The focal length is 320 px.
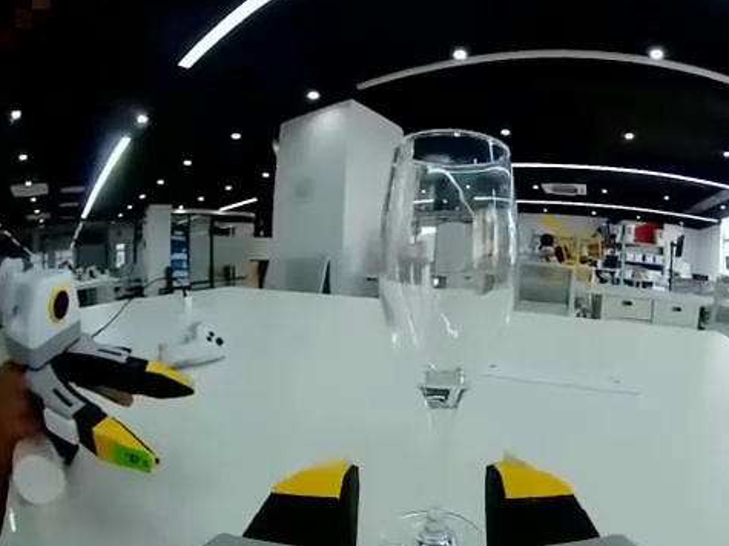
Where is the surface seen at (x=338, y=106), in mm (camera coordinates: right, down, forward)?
(-302, -1602, 2835)

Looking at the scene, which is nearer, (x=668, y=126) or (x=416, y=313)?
(x=416, y=313)

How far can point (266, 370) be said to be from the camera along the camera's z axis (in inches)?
19.92

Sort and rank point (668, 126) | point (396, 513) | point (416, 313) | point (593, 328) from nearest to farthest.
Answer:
1. point (416, 313)
2. point (396, 513)
3. point (593, 328)
4. point (668, 126)

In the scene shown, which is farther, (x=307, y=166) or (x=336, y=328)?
(x=307, y=166)

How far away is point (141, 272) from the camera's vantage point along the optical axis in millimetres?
5390

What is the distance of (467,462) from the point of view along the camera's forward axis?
24.7cm

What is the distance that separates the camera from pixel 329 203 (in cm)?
292.7

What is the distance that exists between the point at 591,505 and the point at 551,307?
7.359ft

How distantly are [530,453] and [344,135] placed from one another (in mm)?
2972

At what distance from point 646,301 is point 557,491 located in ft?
8.364

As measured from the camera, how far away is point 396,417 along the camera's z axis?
345 mm

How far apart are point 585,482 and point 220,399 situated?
0.432 meters

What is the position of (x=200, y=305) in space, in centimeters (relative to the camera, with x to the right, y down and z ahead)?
(-67.5, 11.5, 120.2)

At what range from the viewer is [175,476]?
21.3 centimetres

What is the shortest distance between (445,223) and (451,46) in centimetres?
290.5

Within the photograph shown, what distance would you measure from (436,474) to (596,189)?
5.869 meters

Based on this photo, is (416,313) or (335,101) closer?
(416,313)

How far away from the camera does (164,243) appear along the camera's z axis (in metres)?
5.758

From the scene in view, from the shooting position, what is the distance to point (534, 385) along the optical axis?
1.337 feet

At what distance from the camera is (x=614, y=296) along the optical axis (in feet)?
6.083

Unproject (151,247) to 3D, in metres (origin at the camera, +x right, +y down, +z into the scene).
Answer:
(-4.336, -0.625, 5.529)

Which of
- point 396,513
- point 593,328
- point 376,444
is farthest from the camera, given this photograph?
point 593,328
